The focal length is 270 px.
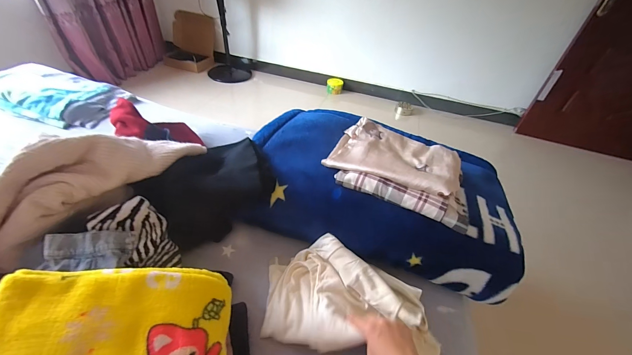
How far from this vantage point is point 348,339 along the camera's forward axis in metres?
0.44

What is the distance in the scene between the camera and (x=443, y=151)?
26.55 inches

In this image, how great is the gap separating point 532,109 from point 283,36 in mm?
2154

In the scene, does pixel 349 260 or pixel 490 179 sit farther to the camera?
pixel 490 179

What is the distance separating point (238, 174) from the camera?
61.8 cm

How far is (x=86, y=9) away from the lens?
197.0cm

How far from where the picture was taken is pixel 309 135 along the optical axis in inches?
28.91

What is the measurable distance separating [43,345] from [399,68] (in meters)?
2.75

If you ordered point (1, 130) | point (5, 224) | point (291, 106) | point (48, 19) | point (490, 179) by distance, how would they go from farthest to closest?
1. point (291, 106)
2. point (48, 19)
3. point (1, 130)
4. point (490, 179)
5. point (5, 224)

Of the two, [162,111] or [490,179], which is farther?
[162,111]

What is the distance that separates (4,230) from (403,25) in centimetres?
270.9

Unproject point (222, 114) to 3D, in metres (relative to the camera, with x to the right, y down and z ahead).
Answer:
(-0.816, -0.548, 2.373)

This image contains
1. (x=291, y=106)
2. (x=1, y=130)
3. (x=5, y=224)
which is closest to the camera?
(x=5, y=224)

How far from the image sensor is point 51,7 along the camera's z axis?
1765 mm

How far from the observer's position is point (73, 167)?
0.55 metres

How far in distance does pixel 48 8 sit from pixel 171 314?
7.979ft

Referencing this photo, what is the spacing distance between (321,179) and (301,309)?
274 mm

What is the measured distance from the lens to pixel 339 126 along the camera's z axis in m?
0.79

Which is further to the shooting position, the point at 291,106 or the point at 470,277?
the point at 291,106

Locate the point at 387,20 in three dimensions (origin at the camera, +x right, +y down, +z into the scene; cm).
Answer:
(61.3, -135.2, 234.9)

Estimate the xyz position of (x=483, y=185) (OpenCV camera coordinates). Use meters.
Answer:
(0.436, 0.022, 0.711)

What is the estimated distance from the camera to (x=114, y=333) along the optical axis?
326 mm

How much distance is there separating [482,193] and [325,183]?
393mm
